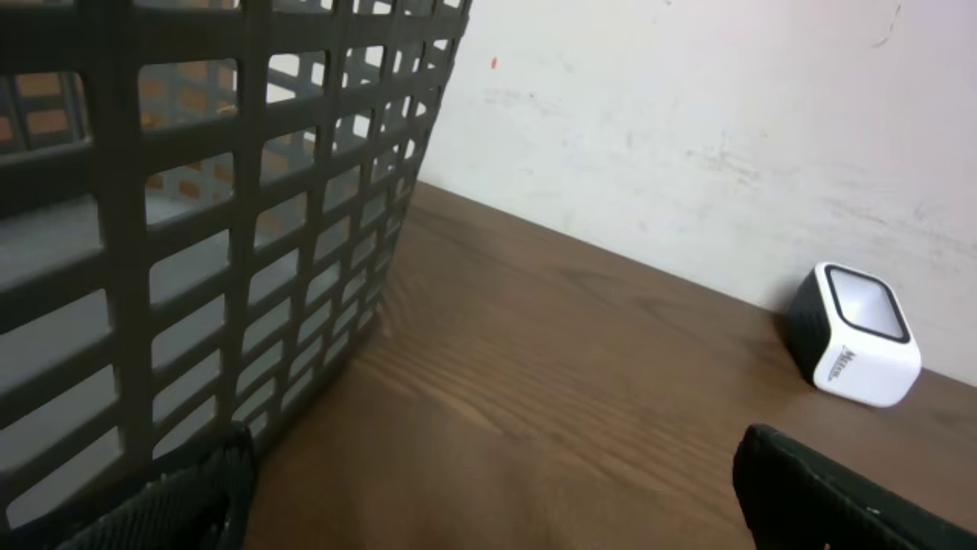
(1) Tell me the sideways offset of the grey basket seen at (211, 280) relative to the end effector. I need it in mm. Reply in plain English.
Solution: 82mm to the left, roughly.
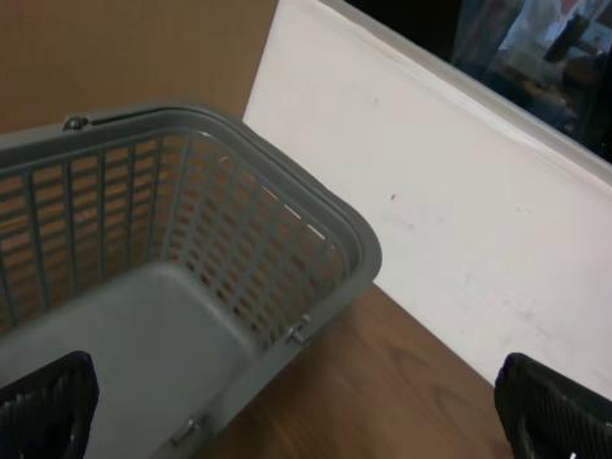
(2) Tell me the sideways offset of the grey basket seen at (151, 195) relative to the end effector. I need it in mm. Reply in plain English.
Solution: 171mm to the left, roughly.
